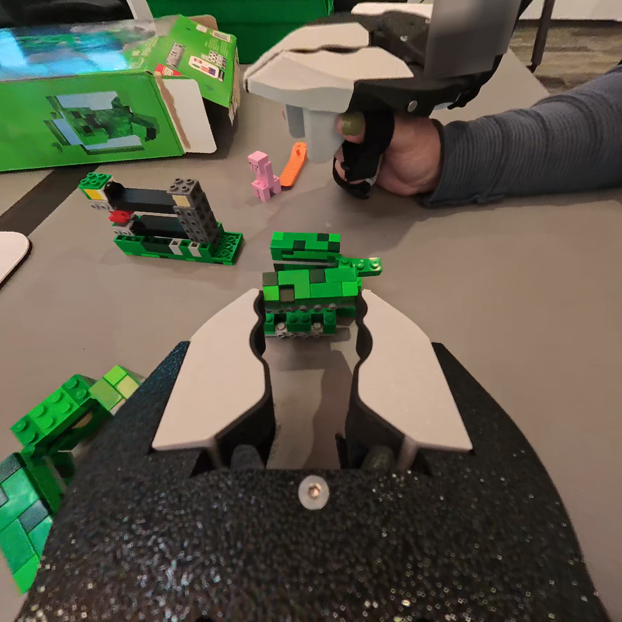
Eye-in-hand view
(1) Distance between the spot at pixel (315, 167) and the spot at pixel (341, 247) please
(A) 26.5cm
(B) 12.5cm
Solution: (B)
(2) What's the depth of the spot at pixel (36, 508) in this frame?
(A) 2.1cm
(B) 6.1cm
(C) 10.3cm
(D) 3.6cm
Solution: (C)
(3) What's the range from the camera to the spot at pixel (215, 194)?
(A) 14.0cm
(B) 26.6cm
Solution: (B)
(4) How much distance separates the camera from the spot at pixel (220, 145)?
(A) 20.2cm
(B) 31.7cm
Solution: (B)
